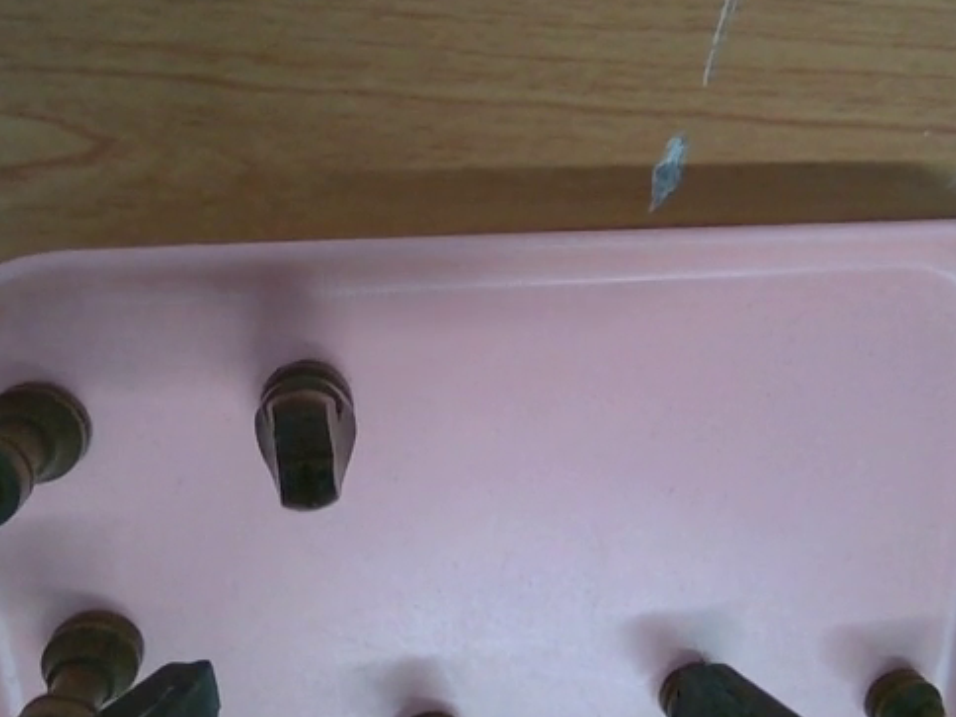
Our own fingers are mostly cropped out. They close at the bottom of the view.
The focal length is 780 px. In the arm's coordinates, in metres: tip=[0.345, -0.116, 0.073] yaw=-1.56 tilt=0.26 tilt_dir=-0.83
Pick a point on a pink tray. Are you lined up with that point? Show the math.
Pink tray: pixel (769, 449)
Going straight down, the gripper lands at: (391, 533)
Error right in the image ≈ 0.078 m
Error up in the image ≈ 0.013 m
Image right, in the arm's axes = (cos(yaw), sin(yaw)) = (cos(-1.56), sin(-1.56)) = (0.011, -1.000)
Image up, in the arm's axes = (-sin(yaw), cos(yaw)) = (1.000, 0.011)
Move = error right × image right + error up × image up = 0.078 × (0.011, -1.000) + 0.013 × (1.000, 0.011) = (0.014, -0.078) m
New position = tip + move = (0.345, -0.116) + (0.014, -0.078) = (0.359, -0.194) m
Distance to move = √(0.014² + (-0.078)²) = 0.079 m
Lined up (within 0.02 m)? 0.079 ≥ 0.02, so no
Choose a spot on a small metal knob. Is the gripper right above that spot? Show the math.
Small metal knob: pixel (905, 706)
Going straight down, the gripper lands at: (391, 533)
Error right in the image ≈ 0.115 m
Error up in the image ≈ -0.048 m
Image right, in the arm's axes = (cos(yaw), sin(yaw)) = (cos(-1.56), sin(-1.56)) = (0.011, -1.000)
Image up, in the arm's axes = (-sin(yaw), cos(yaw)) = (1.000, 0.011)
Move = error right × image right + error up × image up = 0.115 × (0.011, -1.000) + (-0.048) × (1.000, 0.011) = (-0.047, -0.116) m
New position = tip + move = (0.345, -0.116) + (-0.047, -0.116) = (0.298, -0.232) m
Distance to move = √((-0.047)² + (-0.116)²) = 0.125 m
Lined up (within 0.02 m)? 0.125 ≥ 0.02, so no
